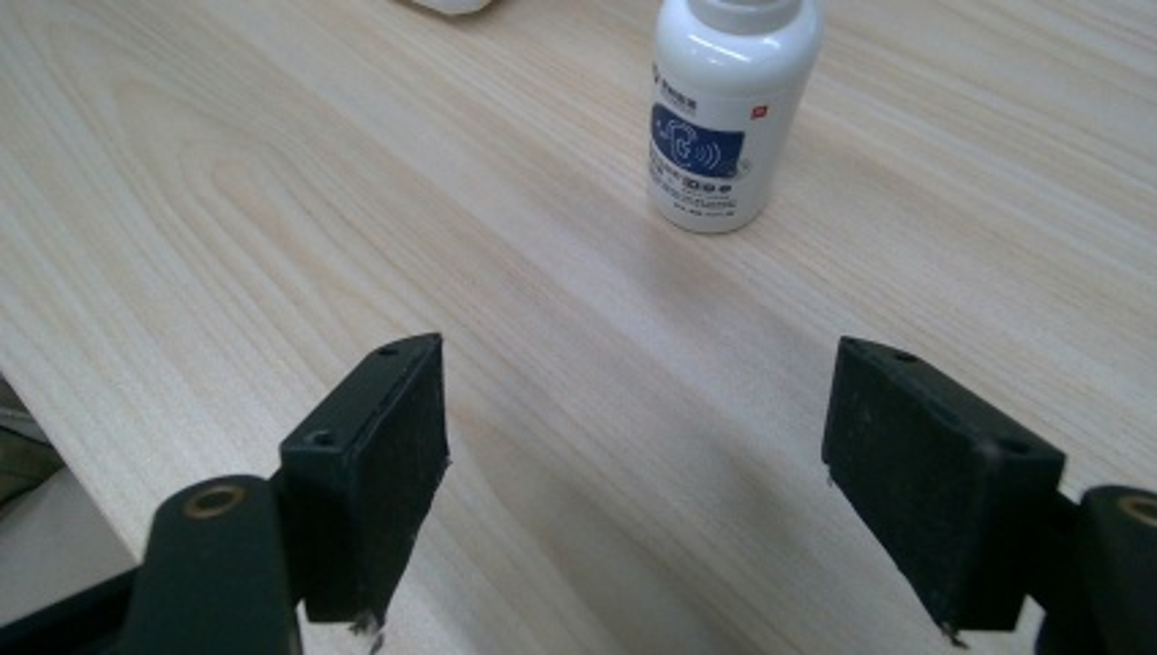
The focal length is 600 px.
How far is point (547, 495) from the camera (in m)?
0.123
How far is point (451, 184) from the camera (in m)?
0.157
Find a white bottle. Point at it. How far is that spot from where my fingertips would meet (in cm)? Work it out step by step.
Where the fingertips would meet: pixel (624, 361), depth ≈ 11.2 cm
White bottle: pixel (738, 47), depth ≈ 10.2 cm
Forward = object depth - fingertip depth = 10.2 - 11.2 = -1.0 cm
Right of the fingertips ≈ 1.9 cm
Down from the fingertips ≈ -5.5 cm
Straight-line distance = √(forward² + right² + down²) = √((-1.0)² + 1.9² + (-5.5)²) = 5.9 cm
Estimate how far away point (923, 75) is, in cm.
16.5
